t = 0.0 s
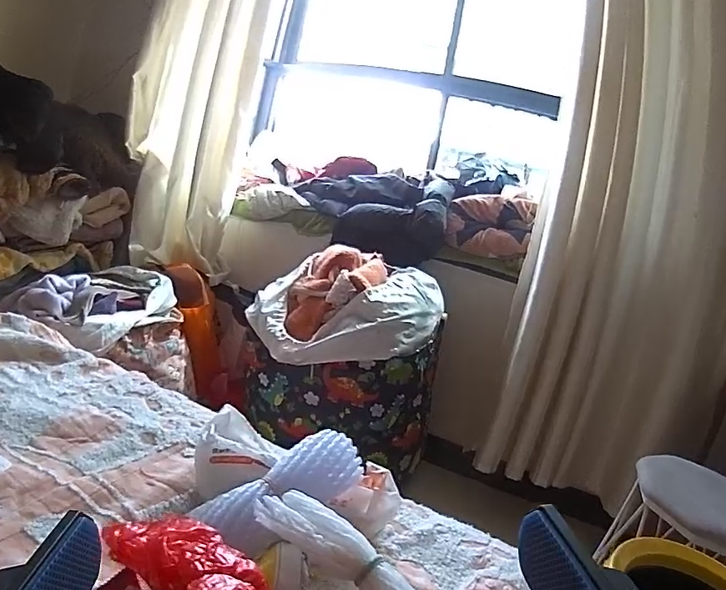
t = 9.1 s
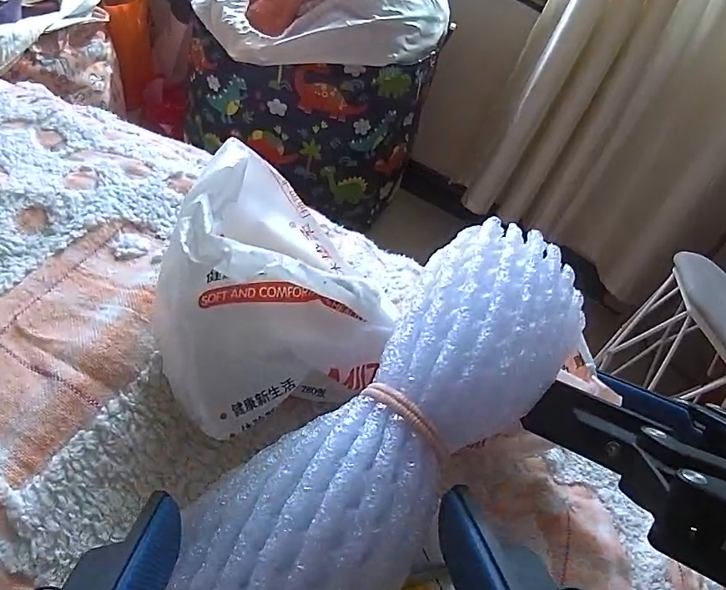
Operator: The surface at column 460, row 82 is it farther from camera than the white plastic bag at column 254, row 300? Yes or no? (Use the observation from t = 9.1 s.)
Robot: Yes.
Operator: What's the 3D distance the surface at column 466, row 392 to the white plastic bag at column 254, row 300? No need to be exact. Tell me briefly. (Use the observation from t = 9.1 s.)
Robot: Roughly 6 cm.
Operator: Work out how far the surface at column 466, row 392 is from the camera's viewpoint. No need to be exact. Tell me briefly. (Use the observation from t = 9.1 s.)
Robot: The surface at column 466, row 392 sits about 12 cm away.
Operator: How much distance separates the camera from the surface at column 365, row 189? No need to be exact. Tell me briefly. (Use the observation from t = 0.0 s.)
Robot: Around 173 cm.
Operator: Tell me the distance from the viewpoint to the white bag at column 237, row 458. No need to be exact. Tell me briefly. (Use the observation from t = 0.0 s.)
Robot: 37 cm.
